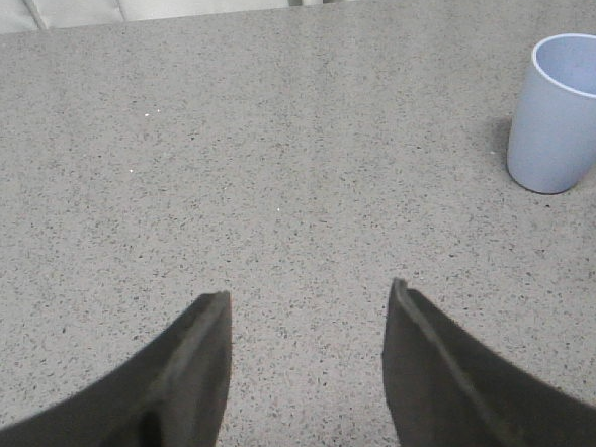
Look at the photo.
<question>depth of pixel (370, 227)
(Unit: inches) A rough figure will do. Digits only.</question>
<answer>15</answer>
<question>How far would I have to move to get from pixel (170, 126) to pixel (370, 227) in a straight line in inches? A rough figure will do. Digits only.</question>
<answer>8</answer>
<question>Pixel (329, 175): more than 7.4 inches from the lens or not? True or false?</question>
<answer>true</answer>
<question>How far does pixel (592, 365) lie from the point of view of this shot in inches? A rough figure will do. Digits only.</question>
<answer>12</answer>
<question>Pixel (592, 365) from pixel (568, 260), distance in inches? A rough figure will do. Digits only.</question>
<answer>3</answer>
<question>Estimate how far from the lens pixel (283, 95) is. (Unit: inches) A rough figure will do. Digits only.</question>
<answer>19</answer>
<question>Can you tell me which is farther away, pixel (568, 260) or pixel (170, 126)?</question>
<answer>pixel (170, 126)</answer>
